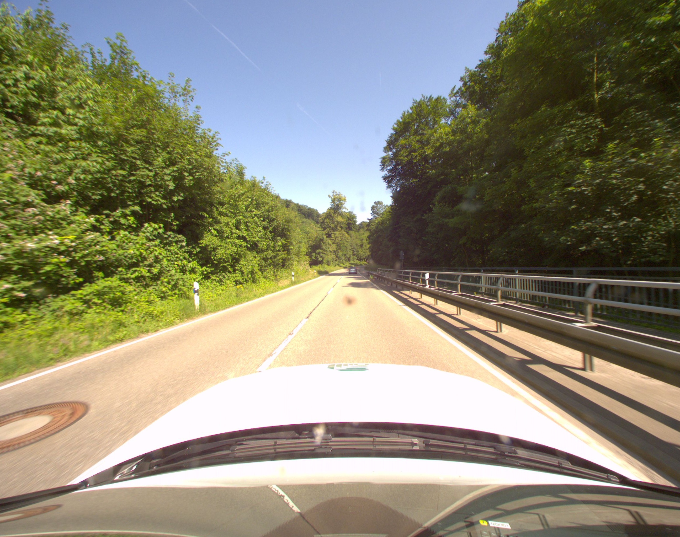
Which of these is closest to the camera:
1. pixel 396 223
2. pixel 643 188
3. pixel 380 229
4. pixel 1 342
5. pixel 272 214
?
pixel 1 342

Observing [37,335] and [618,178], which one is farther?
[618,178]

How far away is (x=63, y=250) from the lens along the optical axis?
610 cm

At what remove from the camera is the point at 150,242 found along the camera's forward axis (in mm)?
9188

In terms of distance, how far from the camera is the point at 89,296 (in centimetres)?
636

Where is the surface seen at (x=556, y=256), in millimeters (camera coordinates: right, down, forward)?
(11733, -605, 14095)

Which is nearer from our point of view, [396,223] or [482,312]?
[482,312]

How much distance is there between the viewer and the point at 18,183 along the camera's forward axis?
235 inches

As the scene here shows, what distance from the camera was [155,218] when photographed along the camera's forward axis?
32.2 feet

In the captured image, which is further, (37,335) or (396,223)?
(396,223)

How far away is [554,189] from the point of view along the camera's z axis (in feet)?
33.4

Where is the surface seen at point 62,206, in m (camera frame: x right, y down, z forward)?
(-7.25, -1.53, 6.54)

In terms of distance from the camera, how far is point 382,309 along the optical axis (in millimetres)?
9190

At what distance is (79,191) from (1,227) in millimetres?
2909

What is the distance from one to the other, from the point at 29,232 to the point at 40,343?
9.56ft

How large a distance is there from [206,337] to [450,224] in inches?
772

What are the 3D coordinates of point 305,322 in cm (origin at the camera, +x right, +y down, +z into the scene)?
(-114, 157, 734)

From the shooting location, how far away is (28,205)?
21.0 feet

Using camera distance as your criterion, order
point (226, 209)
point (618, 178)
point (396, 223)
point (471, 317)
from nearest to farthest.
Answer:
point (471, 317), point (618, 178), point (226, 209), point (396, 223)

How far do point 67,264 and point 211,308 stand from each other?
14.5ft

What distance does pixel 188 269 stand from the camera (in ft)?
38.0

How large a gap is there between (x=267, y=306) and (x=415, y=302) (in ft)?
19.8

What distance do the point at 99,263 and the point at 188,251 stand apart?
15.2 ft
